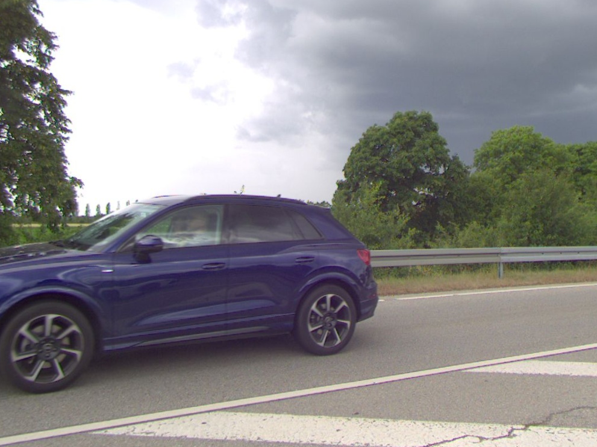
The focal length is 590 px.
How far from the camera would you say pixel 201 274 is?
5.38 metres

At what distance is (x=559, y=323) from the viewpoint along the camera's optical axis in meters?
7.70

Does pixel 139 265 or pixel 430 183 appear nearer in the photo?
pixel 139 265

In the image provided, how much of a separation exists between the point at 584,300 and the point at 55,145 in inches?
427

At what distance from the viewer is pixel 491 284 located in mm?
11383

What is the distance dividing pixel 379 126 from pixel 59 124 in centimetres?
2806

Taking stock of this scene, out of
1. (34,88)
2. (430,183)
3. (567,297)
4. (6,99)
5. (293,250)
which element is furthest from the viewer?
(430,183)

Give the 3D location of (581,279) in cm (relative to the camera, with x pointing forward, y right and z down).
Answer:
(1267, 608, 115)

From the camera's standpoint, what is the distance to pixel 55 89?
48.3 feet

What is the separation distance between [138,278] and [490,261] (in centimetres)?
969

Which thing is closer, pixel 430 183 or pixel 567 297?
pixel 567 297

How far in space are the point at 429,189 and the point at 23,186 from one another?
36.8 meters

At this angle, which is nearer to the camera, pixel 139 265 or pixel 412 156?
pixel 139 265

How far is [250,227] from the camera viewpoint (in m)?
6.94

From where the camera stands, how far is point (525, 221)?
1605 cm

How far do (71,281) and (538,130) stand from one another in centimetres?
4834

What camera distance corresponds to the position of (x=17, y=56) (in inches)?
525

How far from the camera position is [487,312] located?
825cm

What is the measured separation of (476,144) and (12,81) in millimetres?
41992

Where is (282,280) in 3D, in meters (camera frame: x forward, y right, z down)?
(5.82, -0.16, 0.53)

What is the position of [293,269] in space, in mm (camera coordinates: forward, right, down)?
(5904, -43, 441)

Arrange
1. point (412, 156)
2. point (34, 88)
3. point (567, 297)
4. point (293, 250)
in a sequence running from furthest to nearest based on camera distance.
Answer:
1. point (412, 156)
2. point (34, 88)
3. point (567, 297)
4. point (293, 250)

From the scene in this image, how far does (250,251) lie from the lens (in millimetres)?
5541
